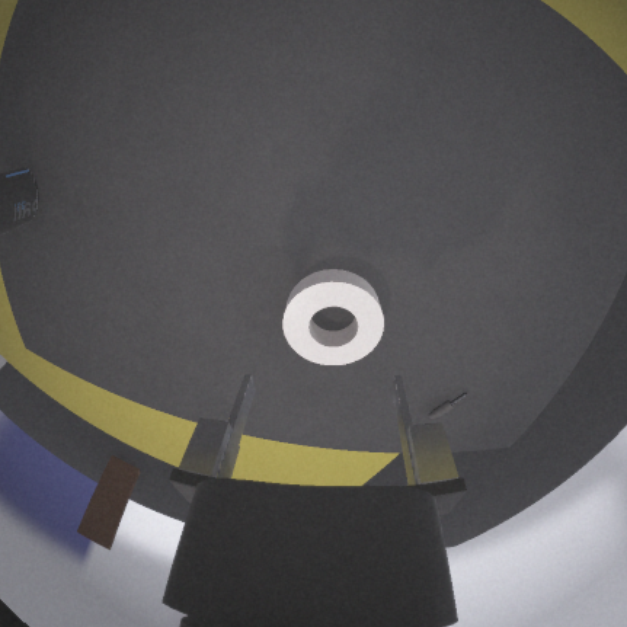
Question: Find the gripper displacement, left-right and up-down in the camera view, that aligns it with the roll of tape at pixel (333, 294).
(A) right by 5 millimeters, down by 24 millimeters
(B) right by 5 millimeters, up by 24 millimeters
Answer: (B)

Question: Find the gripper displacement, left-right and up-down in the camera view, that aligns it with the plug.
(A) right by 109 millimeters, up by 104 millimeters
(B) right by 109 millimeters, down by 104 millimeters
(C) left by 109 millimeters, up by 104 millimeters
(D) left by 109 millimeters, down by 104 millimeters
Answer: (B)

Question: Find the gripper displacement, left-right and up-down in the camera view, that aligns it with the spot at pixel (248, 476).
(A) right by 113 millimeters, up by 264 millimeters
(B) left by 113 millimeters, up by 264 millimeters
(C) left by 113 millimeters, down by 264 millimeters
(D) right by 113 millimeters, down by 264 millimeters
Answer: (C)

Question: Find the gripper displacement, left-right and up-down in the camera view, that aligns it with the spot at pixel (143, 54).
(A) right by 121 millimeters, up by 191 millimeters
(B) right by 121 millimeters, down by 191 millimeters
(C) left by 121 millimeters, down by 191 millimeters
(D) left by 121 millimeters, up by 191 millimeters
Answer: (D)

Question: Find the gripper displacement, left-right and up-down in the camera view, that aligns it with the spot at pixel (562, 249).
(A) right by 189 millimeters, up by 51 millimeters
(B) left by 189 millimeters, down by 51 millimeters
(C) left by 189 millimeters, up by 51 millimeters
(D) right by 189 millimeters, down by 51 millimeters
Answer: (A)

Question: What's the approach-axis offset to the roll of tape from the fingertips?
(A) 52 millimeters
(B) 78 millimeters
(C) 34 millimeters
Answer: (A)

